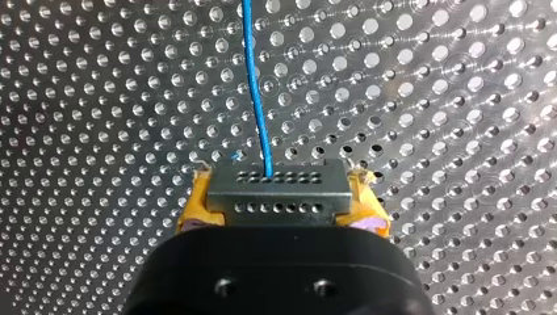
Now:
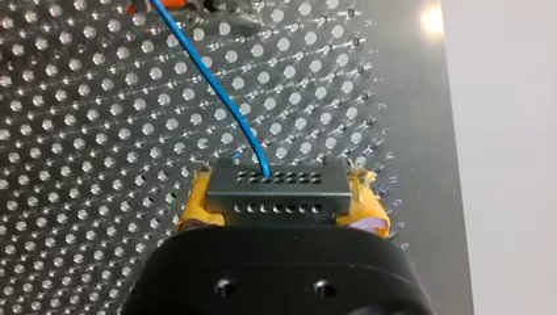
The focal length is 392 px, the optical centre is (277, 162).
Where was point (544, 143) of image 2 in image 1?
out of view
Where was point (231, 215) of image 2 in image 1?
moved
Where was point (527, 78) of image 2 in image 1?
out of view
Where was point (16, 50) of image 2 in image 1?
out of view
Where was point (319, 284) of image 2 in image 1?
on the gripper
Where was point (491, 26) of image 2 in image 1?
out of view
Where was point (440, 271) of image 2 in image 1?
out of view
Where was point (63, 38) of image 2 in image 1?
out of view
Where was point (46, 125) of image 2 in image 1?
[434, 55]
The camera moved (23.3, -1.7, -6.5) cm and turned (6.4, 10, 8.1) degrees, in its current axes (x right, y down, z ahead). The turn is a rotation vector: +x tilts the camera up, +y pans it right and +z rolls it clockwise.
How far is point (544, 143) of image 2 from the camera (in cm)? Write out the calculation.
Same point in image 1: out of view, so can't triangulate
Estimated depth ~ 31.1 cm
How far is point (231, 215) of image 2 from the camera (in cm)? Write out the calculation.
Same point in image 1: it moved, so can't triangulate
Estimated depth ~ 12.0 cm
